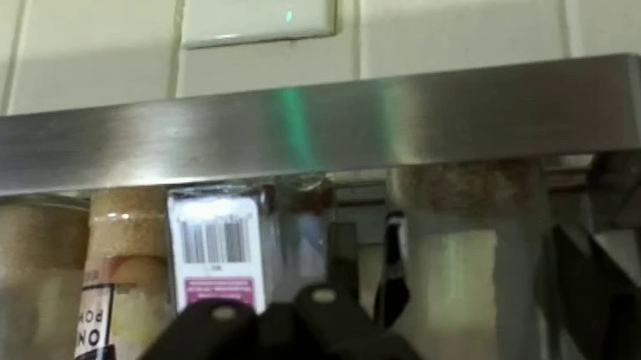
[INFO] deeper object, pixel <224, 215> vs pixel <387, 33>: pixel <387, 33>
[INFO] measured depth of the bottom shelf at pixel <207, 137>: 6.7 in
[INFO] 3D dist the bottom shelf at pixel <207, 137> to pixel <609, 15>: 6.7 in
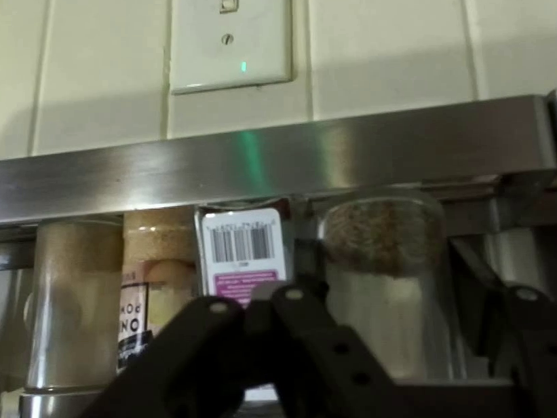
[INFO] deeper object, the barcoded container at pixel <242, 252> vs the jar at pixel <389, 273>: the barcoded container
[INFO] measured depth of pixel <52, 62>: 12.1 in
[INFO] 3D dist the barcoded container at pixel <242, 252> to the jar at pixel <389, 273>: 2.2 in
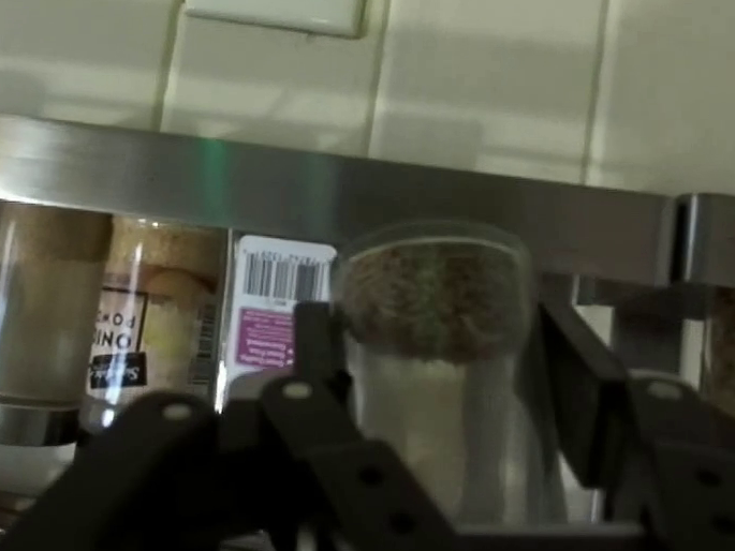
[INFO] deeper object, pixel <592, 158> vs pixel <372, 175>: pixel <592, 158>
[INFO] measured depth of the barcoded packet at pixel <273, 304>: 9.3 in
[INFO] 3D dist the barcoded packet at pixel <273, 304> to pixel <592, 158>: 5.6 in
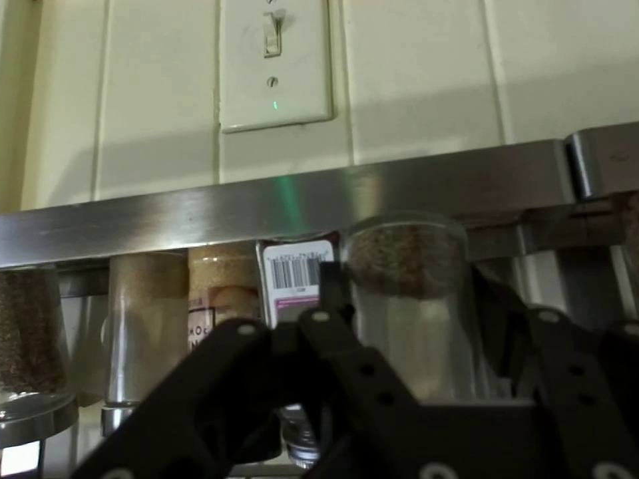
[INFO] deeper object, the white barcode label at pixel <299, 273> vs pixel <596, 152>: the white barcode label at pixel <299, 273>
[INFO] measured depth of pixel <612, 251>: 9.5 in
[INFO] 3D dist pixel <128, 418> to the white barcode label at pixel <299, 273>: 4.7 in
